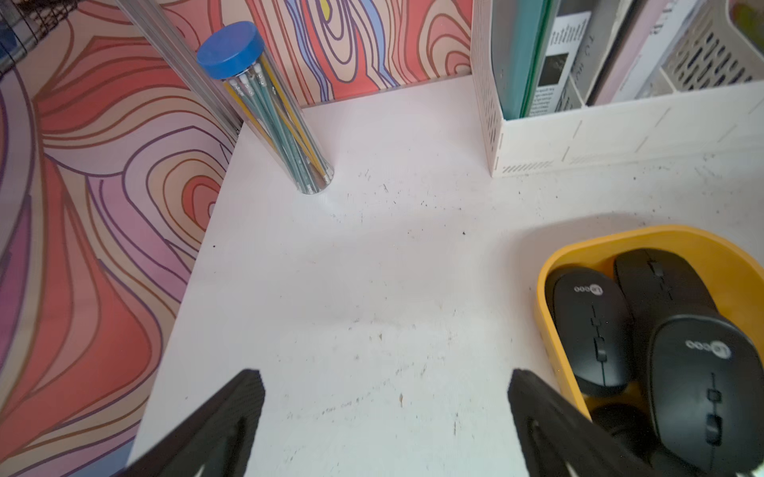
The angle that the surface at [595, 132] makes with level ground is 90°.
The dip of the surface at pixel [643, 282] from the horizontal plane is 8°.
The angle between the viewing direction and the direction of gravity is 30°.
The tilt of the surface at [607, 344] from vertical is 84°.
